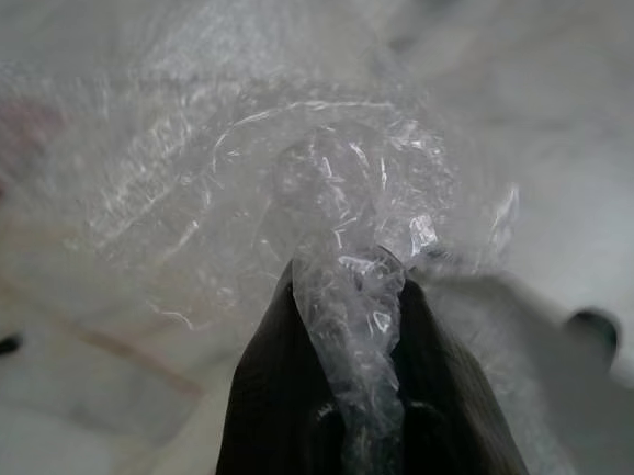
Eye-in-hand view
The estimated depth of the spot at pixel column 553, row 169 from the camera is 0.623 m.
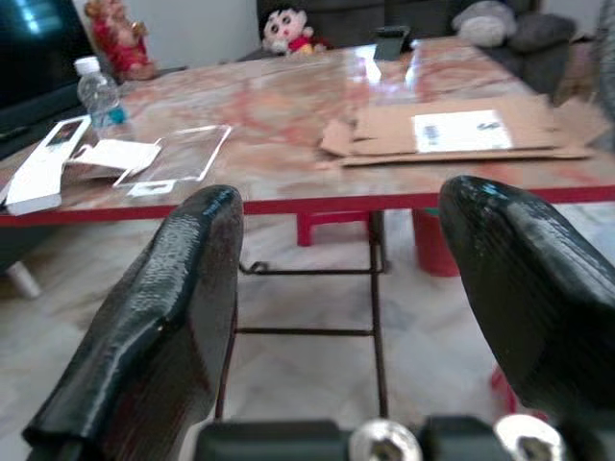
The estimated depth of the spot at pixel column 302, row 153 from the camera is 0.513 m.
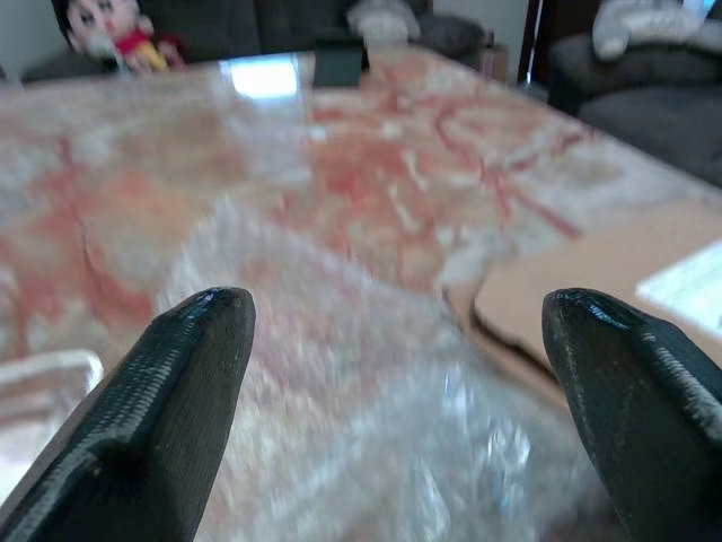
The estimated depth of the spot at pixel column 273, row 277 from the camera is 0.292 m.
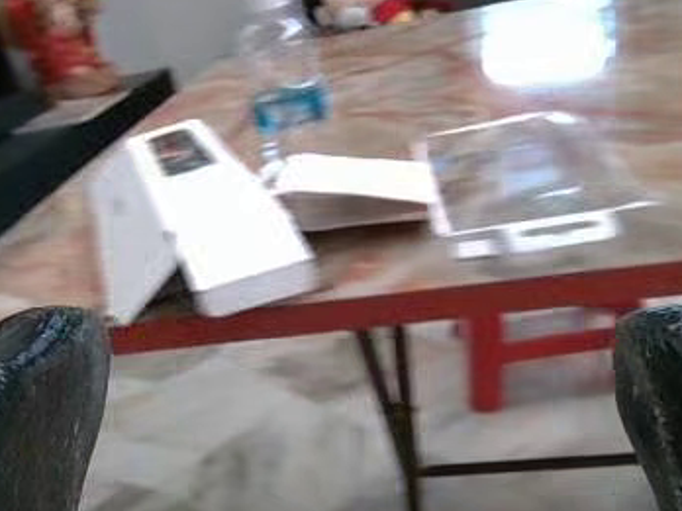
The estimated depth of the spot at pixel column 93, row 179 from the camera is 0.633 m.
